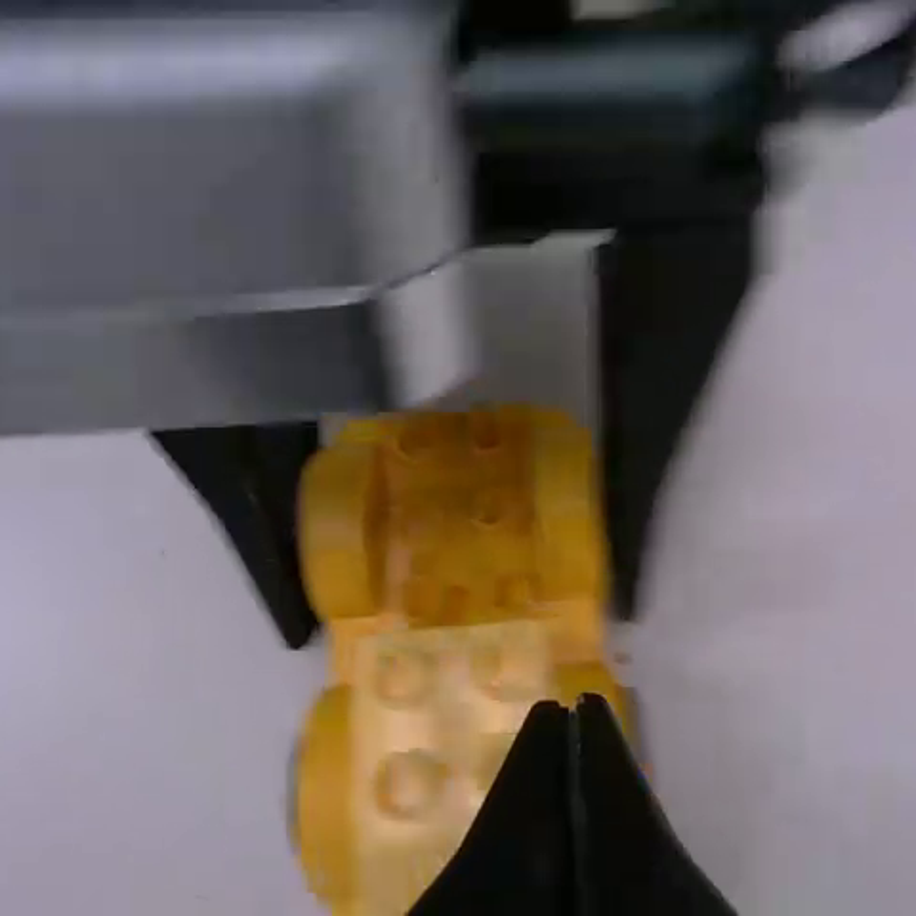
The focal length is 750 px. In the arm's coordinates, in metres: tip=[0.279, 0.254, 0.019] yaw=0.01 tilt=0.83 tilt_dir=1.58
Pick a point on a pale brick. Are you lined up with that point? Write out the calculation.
Pale brick: pixel (418, 766)
Going straight down, the gripper lands at: (568, 741)
Gap right in the picture ≈ -0.025 m
Gap up in the picture ≈ -0.004 m
Picture right, in the arm's axes = (cos(yaw), sin(yaw)) = (cos(0.01), sin(0.01)) = (1.000, 0.010)
Picture up, in the arm's axes = (-sin(yaw), cos(yaw)) = (-0.010, 1.000)
Move = gap right × picture right + gap up × picture up = -0.025 × (1.000, 0.010) + (-0.004) × (-0.010, 1.000) = (-0.025, -0.004) m
Target = tip + move = (0.279, 0.254) + (-0.025, -0.004) = (0.254, 0.250) m
Distance to move = √((-0.025)² + (-0.004)²) = 0.025 m
Lined up (within 0.02 m)? 0.025 ≥ 0.02, so no
